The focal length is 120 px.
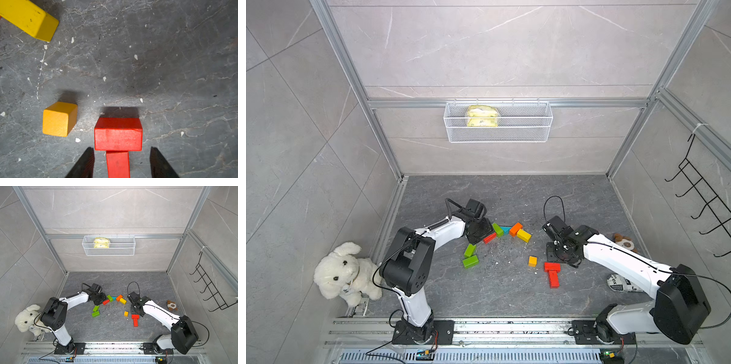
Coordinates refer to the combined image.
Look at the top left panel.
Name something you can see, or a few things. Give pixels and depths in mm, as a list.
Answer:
- orange-yellow cube (59, 118): 142 mm

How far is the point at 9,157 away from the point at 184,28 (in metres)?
0.309

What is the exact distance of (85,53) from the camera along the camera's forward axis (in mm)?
155

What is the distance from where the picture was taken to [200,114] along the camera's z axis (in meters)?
0.164

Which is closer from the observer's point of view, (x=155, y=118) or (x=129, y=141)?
(x=129, y=141)

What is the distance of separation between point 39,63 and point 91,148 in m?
0.134

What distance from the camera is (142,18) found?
0.471ft

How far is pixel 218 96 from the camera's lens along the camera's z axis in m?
0.158

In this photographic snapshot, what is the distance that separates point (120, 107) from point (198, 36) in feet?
0.446

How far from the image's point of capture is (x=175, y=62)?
152 millimetres

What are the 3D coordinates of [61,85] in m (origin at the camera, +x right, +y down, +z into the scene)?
(-0.079, -0.004, 0.165)

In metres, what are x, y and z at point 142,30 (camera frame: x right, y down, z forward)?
(0.031, -0.070, 0.146)

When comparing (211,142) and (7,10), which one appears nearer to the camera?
(7,10)

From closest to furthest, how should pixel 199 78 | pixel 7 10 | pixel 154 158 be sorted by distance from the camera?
pixel 154 158 < pixel 7 10 < pixel 199 78

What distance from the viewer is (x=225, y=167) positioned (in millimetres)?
179

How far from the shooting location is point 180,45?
5.80 inches

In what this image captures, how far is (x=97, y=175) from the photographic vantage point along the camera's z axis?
3.06 inches

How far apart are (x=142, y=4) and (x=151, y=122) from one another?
14.9 cm
